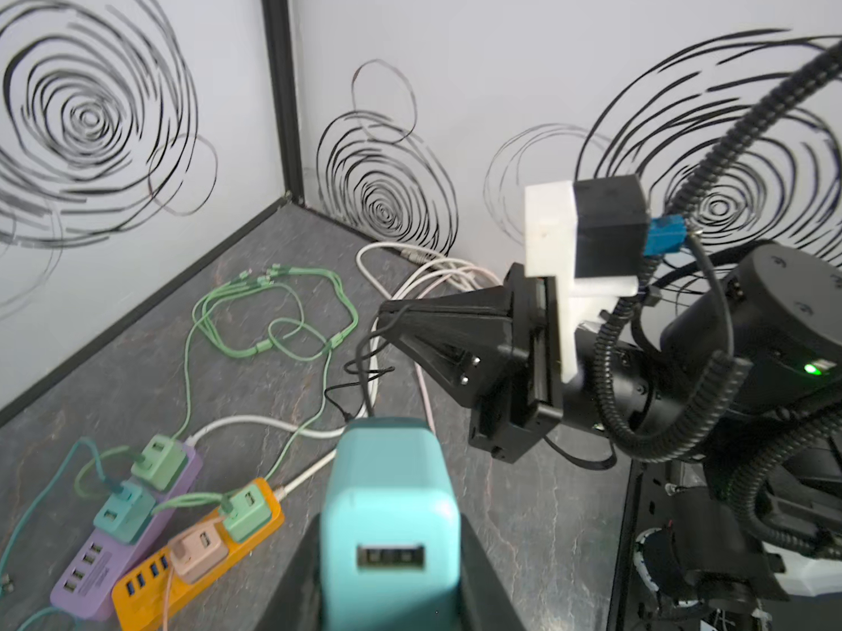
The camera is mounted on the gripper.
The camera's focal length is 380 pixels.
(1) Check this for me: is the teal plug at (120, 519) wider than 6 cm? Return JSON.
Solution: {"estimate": false}
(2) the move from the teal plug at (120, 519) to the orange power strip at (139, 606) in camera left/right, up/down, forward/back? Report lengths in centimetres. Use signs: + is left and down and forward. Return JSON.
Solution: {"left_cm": -1.7, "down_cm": 7.7, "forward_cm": 0.1}
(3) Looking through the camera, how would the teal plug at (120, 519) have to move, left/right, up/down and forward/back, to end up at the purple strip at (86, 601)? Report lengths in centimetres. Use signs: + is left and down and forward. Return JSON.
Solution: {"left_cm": 3.2, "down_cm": 7.1, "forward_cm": 0.0}
